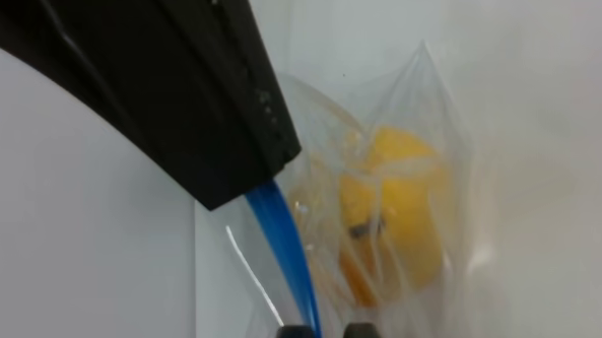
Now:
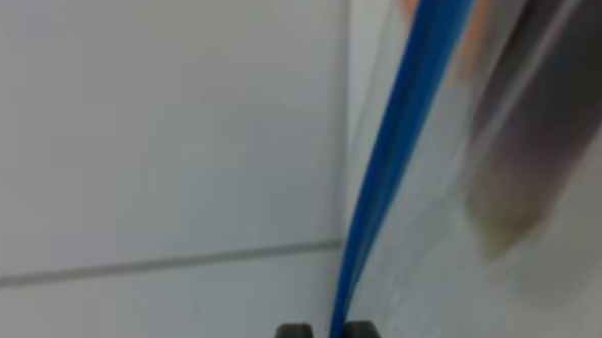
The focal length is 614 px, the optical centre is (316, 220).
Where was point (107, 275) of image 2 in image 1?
out of view
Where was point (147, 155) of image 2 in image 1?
out of view
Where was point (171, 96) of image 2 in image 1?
out of view
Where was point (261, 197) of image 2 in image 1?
out of view
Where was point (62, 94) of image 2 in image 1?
out of view
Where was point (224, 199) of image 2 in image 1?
out of view
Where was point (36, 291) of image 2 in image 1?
out of view
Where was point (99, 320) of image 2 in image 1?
out of view
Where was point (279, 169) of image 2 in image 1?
out of view
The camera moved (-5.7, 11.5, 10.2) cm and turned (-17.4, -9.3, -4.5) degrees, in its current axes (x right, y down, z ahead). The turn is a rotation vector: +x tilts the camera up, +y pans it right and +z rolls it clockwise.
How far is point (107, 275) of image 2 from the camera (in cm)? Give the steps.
Match in image 1: out of view, so can't triangulate
Depth ≈ 34.2 cm
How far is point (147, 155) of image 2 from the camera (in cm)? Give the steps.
Match in image 1: out of view, so can't triangulate
Depth ≈ 34.5 cm
